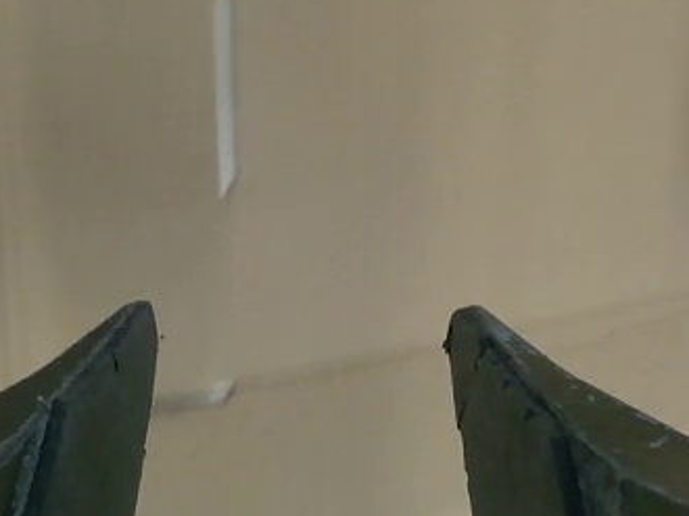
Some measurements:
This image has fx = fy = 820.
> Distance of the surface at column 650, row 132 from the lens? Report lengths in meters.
0.350 m or so.
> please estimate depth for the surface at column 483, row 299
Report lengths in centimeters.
The surface at column 483, row 299 sits about 31.0 cm away.
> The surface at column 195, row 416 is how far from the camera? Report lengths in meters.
0.252 m from the camera.
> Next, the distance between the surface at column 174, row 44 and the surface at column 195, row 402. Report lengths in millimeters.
Somewhere around 107 mm.
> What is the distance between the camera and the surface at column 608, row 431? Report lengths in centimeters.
9.1 cm.
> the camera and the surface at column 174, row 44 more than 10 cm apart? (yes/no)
Yes.
